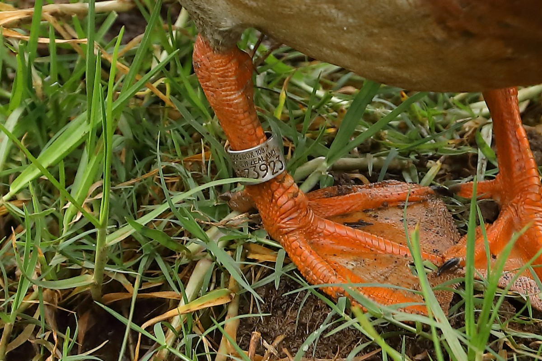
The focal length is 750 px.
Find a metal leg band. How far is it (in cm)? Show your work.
Position in the image: (259, 160)
Edges: (233, 165), (283, 156)
Apparent size = √((283 - 233)² + (165 - 156)²) = 51 px
True size ≈ 1.2 cm
Distance from the camera = focal length · true size / apparent size = 750 · 1.2 / 51 = 17.6 cm
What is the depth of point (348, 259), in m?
0.186
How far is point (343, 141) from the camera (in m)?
0.197
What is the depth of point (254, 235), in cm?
19.0
